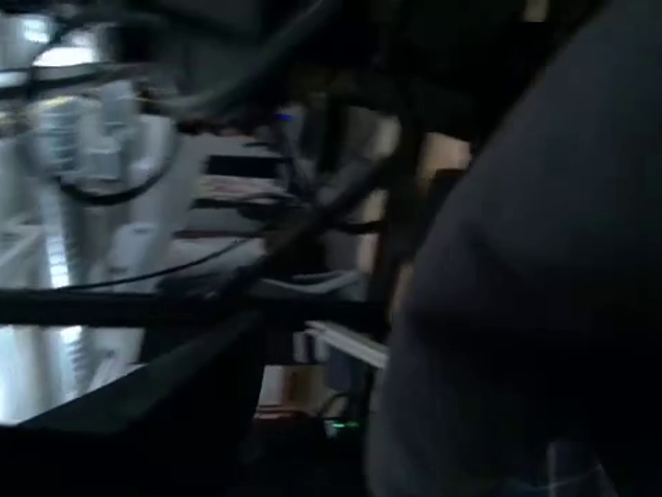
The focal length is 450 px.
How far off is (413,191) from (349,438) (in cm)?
41.2

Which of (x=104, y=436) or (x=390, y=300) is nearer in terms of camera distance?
(x=104, y=436)

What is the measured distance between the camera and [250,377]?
0.314 feet

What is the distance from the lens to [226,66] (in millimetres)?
159

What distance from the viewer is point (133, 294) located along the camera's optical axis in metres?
0.52

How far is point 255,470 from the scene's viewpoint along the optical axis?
2.211 ft

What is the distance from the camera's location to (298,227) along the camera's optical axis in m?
0.53

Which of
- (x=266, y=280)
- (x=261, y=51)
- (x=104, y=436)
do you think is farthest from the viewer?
(x=266, y=280)

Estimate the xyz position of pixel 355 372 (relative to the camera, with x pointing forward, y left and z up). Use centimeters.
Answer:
(66.0, -3.7, -18.3)

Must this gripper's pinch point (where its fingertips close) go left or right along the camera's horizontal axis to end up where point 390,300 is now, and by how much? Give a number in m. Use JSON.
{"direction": "right", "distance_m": 0.061}

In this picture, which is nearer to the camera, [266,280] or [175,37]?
[175,37]

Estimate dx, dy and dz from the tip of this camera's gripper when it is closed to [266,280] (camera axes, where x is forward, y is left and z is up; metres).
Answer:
(0.454, 0.098, -0.021)

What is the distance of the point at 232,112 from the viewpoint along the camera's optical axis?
0.525 ft

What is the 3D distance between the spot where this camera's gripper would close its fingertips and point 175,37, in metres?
0.14

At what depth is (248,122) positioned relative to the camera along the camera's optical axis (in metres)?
0.17

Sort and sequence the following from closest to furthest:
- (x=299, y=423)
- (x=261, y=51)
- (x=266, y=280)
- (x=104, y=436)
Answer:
1. (x=104, y=436)
2. (x=261, y=51)
3. (x=266, y=280)
4. (x=299, y=423)

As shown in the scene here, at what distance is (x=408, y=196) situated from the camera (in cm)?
53.4

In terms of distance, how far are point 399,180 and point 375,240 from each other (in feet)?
0.32

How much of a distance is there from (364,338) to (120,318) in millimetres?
283

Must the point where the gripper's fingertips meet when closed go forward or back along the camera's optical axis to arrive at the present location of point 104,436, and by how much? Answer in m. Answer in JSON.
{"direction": "back", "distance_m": 0.053}

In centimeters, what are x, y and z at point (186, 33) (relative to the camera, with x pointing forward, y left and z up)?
(16.4, 5.1, 7.6)

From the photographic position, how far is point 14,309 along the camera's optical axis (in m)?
0.49

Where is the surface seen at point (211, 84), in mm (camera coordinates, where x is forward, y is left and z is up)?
(162, 42, 58)

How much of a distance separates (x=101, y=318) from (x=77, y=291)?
0.04 m

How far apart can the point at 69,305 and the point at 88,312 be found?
0.065 feet

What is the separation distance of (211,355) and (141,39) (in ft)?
0.48

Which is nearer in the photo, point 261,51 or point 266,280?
point 261,51
